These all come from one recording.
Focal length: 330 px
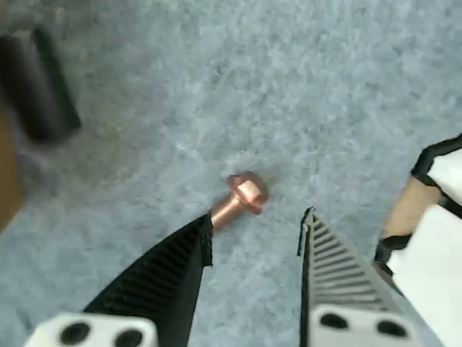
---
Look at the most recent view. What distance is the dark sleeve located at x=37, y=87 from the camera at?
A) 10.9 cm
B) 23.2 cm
A

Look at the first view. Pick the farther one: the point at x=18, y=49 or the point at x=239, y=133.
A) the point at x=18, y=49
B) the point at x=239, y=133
B

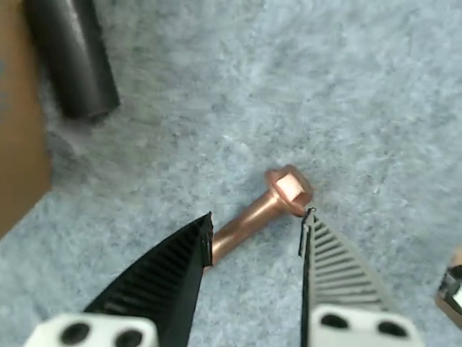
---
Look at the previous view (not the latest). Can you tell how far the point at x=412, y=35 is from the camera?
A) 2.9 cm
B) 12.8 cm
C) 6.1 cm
B

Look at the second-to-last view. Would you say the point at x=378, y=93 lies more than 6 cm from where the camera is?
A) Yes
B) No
A

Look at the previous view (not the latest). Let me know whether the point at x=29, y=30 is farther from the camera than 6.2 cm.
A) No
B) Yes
B

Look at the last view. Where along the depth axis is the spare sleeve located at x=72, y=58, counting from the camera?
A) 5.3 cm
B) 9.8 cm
B

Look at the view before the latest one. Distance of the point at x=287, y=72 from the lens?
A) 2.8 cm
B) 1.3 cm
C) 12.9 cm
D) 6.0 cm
C

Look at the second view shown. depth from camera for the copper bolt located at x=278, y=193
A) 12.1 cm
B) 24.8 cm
A

